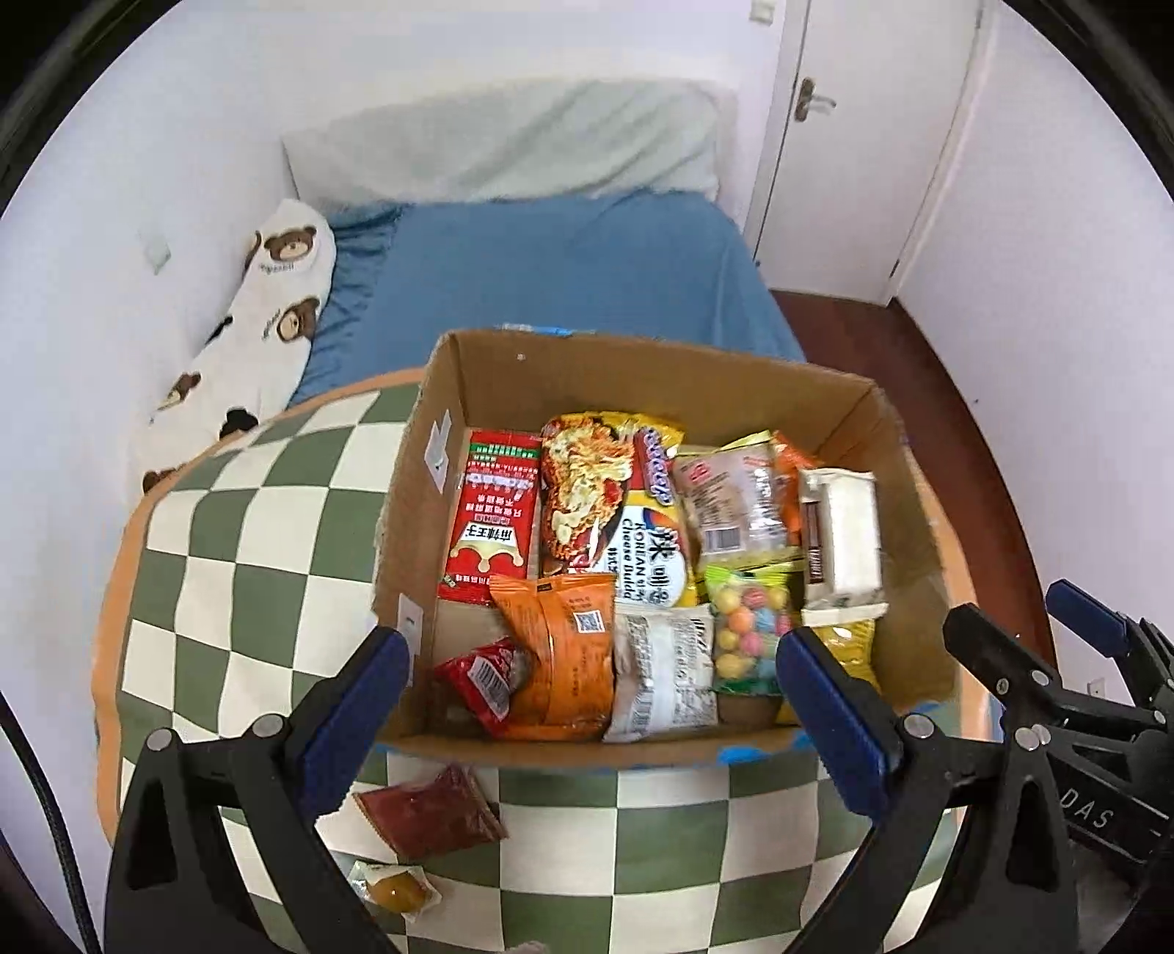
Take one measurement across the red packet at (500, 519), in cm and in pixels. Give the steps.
Actual size ≈ 7.4 cm
Opposite edges: (456, 510), (533, 527)
Size in the image = √((533 − 456)² + (527 − 510)²) = 79 px
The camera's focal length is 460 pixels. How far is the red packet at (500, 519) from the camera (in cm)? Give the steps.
Distance = focal length × actual size ÷ size in the image = 460 × 7.4 ÷ 79 = 43.1 cm
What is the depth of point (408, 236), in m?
1.405
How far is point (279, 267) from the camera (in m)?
1.134
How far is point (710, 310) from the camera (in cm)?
119.2
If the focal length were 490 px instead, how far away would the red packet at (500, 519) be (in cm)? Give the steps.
Distance = focal length × actual size ÷ size in the image = 490 × 7.4 ÷ 79 = 45.9 cm
